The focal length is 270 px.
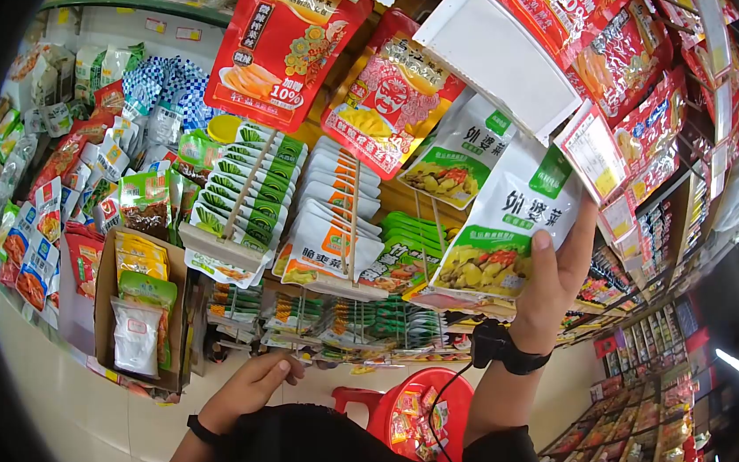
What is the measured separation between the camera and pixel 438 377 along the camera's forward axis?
3.607ft

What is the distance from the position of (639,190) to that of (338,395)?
1.490 meters

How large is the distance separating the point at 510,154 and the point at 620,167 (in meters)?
0.097

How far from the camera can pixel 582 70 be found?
0.467 feet

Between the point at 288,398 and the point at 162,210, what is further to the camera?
the point at 288,398

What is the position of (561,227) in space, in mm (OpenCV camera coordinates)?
(172, -1, 200)

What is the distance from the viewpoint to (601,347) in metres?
4.782

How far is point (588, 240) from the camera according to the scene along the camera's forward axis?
177 millimetres

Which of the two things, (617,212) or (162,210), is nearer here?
(617,212)

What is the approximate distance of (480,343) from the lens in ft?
0.917

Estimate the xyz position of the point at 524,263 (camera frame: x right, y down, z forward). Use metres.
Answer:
(0.149, 0.033, 0.232)

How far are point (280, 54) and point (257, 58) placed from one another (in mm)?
22

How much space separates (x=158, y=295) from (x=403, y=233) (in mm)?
470

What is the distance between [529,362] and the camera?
244 millimetres

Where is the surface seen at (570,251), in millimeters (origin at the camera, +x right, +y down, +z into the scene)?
(180, 21, 195)

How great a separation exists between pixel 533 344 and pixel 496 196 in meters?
0.179

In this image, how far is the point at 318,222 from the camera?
13.16 inches

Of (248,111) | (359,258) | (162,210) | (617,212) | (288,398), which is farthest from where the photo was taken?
(288,398)

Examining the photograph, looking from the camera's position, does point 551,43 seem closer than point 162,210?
Yes

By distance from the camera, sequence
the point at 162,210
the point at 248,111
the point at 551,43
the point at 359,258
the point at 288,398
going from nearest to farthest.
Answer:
the point at 551,43 < the point at 248,111 < the point at 359,258 < the point at 162,210 < the point at 288,398

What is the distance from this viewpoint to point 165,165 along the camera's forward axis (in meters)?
0.488

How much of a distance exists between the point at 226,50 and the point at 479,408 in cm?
51.9

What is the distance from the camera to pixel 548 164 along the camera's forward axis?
16.9 centimetres
